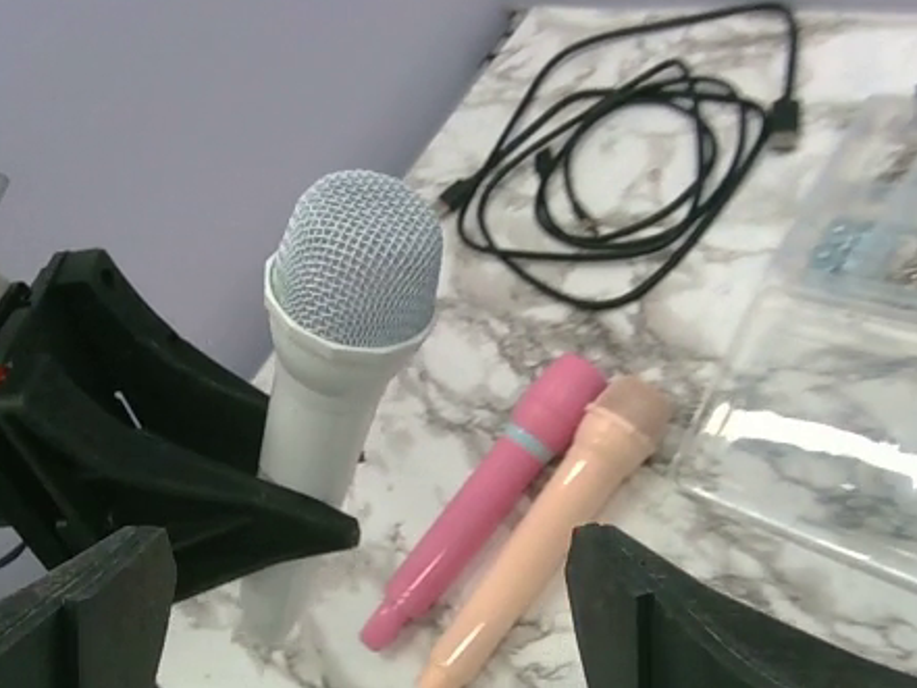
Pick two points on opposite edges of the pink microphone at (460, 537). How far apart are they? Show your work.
True span ≈ 23.1 cm
Endpoints: (380, 650), (587, 361)
Span in pixels = √((587 − 380)² + (650 − 361)²) = 355 px
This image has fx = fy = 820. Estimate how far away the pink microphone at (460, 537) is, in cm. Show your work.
Distance = focal length × true span / span in pixels = 820 × 23.1 / 355 = 53.4 cm
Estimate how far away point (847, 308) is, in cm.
48.2
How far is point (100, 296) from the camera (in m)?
0.268
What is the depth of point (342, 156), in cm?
78.4
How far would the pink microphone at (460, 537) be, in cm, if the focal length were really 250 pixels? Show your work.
Distance = focal length × true span / span in pixels = 250 × 23.1 / 355 = 16.3 cm
